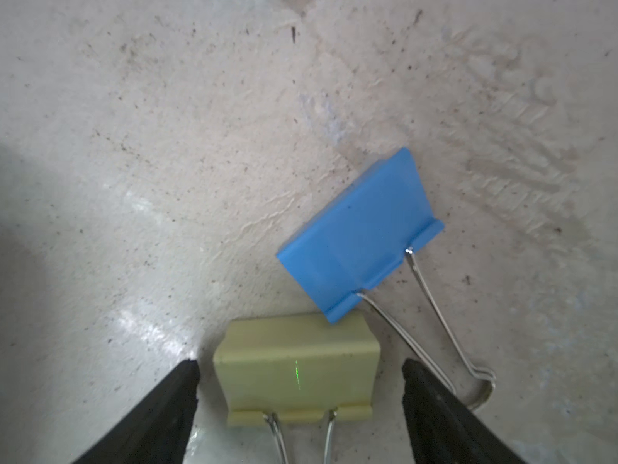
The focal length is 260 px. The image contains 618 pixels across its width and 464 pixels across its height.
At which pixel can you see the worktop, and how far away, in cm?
(135, 161), 9.9 cm

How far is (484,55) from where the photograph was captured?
108mm

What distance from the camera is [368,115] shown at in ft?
0.344

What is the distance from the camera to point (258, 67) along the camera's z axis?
0.334ft

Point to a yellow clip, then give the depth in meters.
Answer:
(275, 349), 0.084 meters

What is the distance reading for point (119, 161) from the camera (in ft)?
0.322

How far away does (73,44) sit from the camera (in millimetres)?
97

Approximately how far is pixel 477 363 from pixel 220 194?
4.78 inches

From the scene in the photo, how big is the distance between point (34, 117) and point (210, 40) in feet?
0.241

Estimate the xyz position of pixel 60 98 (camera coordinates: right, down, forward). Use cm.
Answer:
(-9.7, -4.8, 9.7)

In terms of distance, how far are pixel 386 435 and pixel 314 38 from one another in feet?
0.495

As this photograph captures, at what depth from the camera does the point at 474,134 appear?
0.354 feet

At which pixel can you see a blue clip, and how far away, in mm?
[360,237], 87 mm

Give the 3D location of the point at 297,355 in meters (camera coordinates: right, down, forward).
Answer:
(-0.004, 0.037, 0.083)

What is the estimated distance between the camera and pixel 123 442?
0.195 feet

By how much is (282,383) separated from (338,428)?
3.9 centimetres

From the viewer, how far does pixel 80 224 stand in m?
0.097
